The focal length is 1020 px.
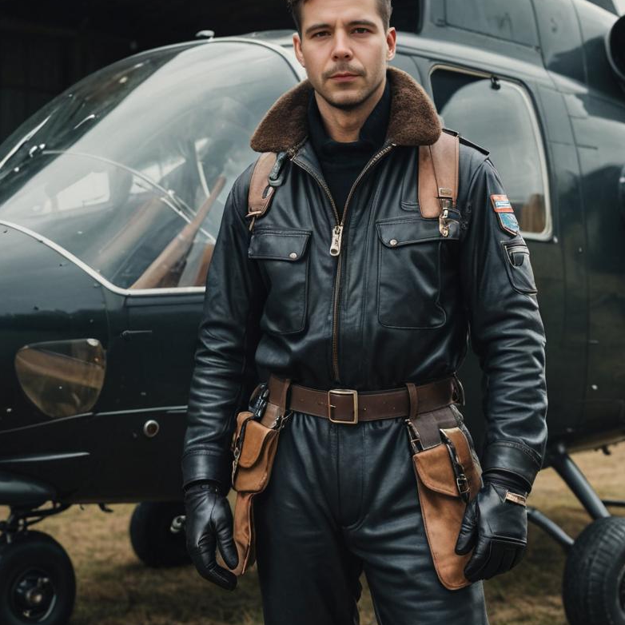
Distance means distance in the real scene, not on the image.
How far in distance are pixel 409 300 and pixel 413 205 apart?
0.65 ft

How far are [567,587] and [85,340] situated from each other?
6.93ft

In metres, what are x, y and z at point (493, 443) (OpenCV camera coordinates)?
(0.36, 0.26, 2.02)

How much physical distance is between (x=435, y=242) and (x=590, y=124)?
8.53 ft

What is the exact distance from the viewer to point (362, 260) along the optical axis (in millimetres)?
2111

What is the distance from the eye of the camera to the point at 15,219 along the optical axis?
338 cm

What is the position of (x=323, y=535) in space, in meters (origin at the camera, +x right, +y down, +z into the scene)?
(0.02, 0.46, 2.12)

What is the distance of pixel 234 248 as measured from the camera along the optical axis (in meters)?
2.29

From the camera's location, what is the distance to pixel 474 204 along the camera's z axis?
2.12 meters

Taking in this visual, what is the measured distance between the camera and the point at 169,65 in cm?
383

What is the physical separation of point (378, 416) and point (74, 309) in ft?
4.63

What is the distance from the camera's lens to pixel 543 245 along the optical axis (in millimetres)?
4041

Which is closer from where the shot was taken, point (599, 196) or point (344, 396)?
point (344, 396)

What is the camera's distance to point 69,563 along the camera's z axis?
3.94 metres

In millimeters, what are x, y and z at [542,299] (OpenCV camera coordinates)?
(908, -52, 4009)

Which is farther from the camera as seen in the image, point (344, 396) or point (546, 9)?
point (546, 9)

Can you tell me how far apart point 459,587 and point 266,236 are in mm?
829

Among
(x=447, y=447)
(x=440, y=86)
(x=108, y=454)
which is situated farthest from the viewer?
(x=440, y=86)

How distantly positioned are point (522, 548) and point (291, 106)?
1.08m

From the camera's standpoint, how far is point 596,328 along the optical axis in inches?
166

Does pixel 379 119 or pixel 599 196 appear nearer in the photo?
pixel 379 119

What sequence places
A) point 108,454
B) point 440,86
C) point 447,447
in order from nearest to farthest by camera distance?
point 447,447
point 108,454
point 440,86

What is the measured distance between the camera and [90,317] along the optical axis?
321 centimetres
